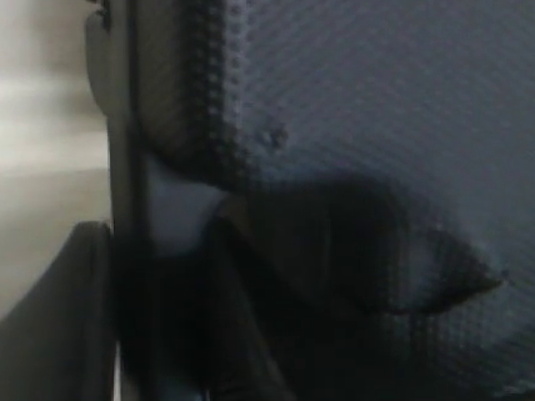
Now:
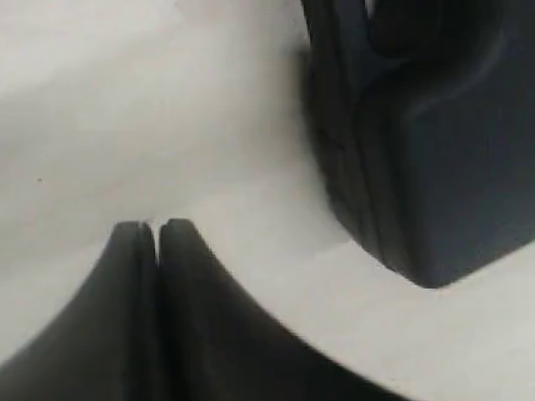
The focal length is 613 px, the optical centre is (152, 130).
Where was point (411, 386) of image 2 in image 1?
out of view
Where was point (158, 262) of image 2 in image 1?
on the gripper
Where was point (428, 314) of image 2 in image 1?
out of view
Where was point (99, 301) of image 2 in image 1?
on the gripper
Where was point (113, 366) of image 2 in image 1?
on the gripper
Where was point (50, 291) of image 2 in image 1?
out of view
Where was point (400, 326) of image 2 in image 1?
out of view
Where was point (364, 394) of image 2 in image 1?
on the gripper
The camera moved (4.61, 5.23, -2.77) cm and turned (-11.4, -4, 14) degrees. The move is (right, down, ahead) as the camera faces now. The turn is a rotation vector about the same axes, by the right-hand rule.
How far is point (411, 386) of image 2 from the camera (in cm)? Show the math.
Match in image 1: out of view, so can't triangulate
Depth by eye: about 30.2 cm
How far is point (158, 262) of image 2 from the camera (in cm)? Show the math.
Match in image 1: it moves with the camera, so can't triangulate
Depth by eye: about 10.4 cm
